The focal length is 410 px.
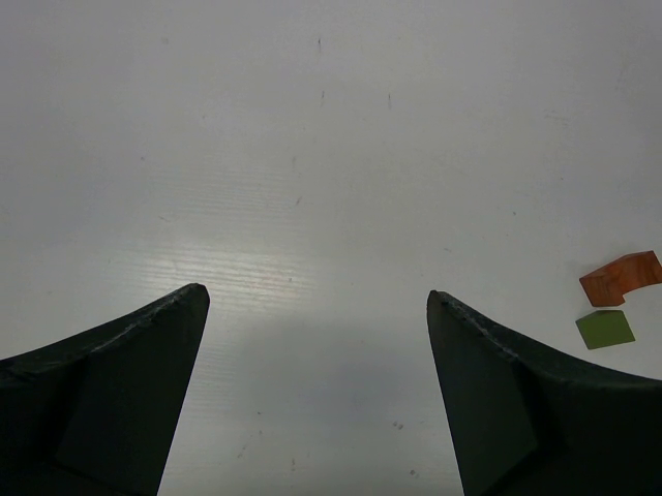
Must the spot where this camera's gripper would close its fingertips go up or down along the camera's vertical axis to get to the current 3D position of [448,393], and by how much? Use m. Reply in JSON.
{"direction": "down", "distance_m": 0.026}

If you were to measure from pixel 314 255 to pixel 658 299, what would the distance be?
337mm

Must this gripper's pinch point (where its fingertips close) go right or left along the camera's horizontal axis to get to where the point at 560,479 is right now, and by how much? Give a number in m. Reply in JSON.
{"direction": "right", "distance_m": 0.045}

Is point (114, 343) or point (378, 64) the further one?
point (378, 64)

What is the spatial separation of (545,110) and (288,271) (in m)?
0.305

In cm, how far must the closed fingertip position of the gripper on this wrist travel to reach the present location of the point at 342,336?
20.9

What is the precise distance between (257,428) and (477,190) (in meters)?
0.289

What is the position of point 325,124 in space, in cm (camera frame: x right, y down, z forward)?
(-0.5, -11.8, 37.7)

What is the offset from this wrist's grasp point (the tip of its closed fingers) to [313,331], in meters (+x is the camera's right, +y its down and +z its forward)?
(-0.009, 0.051, 0.198)

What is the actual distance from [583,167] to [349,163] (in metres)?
0.238

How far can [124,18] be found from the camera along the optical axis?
369 mm

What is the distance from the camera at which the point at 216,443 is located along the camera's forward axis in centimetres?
32.5

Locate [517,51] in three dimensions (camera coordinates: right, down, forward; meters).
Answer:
(0.192, -0.207, 0.414)

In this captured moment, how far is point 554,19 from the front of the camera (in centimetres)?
42.5

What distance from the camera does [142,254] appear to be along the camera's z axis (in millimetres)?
340

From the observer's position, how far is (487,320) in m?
0.110

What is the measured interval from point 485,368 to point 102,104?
1.267 feet

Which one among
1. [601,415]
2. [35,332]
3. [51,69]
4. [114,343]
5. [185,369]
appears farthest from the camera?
[51,69]

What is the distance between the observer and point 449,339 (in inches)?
4.79

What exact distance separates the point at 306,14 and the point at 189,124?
158mm

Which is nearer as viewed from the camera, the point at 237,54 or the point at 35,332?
the point at 35,332

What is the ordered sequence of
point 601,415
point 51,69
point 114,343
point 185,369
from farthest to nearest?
point 51,69 > point 185,369 > point 114,343 > point 601,415

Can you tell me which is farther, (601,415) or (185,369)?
(185,369)

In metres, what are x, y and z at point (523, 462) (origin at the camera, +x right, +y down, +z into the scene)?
(0.036, 0.040, 0.076)

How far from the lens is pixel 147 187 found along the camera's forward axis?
1.145 feet

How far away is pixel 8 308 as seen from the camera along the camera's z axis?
0.322m

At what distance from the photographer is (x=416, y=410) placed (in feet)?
1.140
